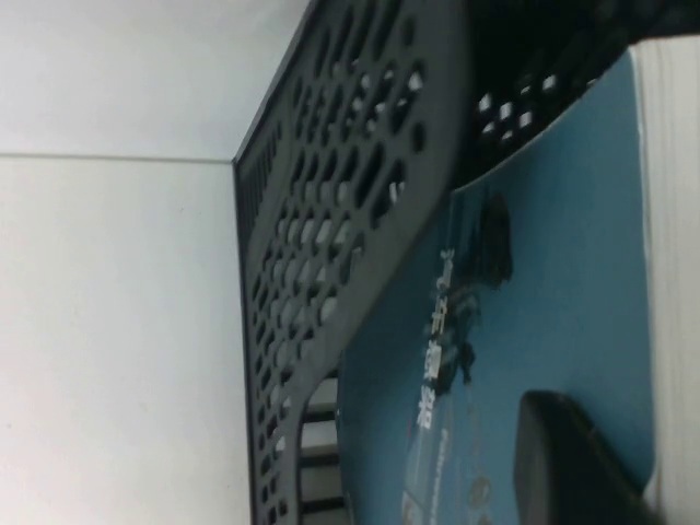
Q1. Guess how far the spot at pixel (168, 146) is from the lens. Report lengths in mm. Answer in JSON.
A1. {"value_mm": 409}

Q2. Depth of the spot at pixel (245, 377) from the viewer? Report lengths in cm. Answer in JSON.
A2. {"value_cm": 41}

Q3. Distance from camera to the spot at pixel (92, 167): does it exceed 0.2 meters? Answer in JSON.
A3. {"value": true}

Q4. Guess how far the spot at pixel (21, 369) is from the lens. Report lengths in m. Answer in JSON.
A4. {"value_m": 0.38}

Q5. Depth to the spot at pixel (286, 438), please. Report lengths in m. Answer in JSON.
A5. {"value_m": 0.32}

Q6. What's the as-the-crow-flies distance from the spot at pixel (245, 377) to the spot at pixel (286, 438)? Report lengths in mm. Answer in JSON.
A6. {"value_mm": 101}

